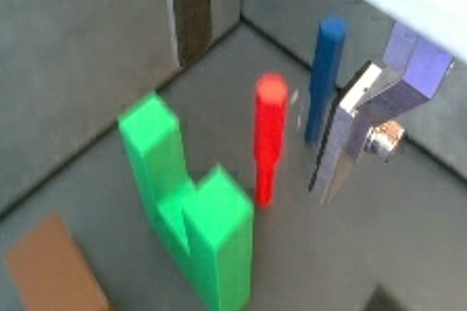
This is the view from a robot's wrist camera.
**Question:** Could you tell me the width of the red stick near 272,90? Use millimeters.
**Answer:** About 20 millimeters.

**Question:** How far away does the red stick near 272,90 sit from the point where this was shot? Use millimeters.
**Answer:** 230 millimeters from the camera.

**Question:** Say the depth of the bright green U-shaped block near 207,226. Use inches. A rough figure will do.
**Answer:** Around 7 inches.

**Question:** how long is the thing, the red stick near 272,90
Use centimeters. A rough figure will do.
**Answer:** Estimated 10 centimeters.

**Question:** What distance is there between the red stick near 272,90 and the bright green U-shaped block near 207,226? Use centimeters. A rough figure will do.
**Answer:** It comes to 9 centimeters.

